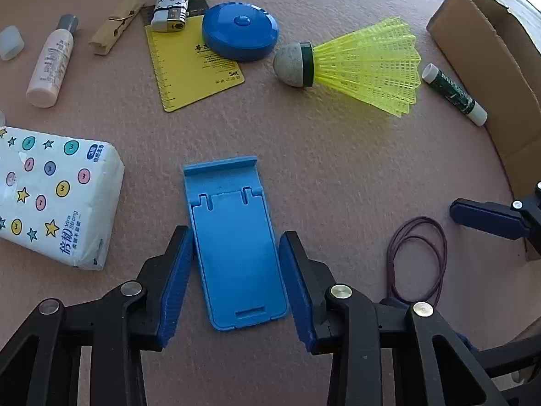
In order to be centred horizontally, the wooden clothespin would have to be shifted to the right.
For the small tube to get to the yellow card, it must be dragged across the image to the right.
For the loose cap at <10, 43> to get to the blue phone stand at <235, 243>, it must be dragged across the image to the right.
